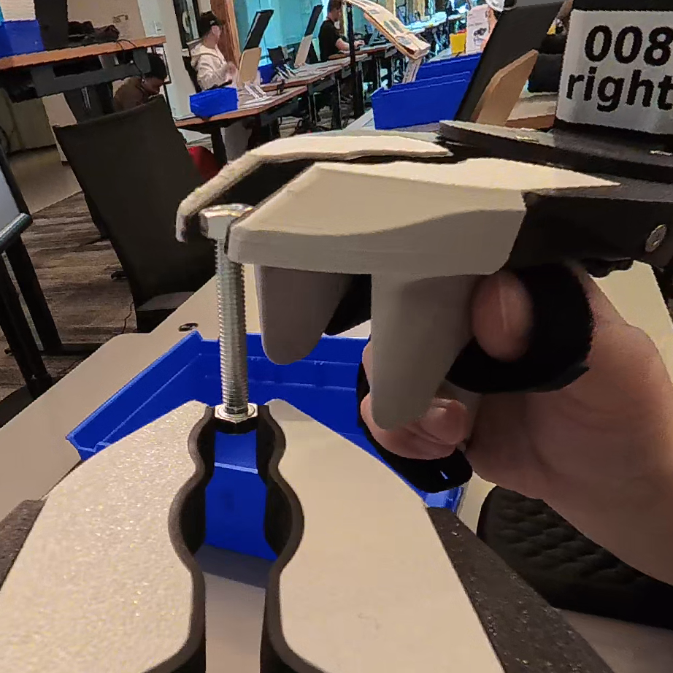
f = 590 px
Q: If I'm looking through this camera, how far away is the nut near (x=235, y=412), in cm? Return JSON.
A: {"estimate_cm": 12.7}
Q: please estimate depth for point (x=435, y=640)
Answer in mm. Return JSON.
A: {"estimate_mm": 70}
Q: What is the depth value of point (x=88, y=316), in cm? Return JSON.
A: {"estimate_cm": 312.6}
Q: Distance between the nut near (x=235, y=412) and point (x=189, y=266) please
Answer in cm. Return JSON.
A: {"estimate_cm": 151.9}
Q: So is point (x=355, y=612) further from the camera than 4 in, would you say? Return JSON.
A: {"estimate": false}
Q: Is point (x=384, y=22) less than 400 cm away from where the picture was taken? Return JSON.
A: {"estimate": true}
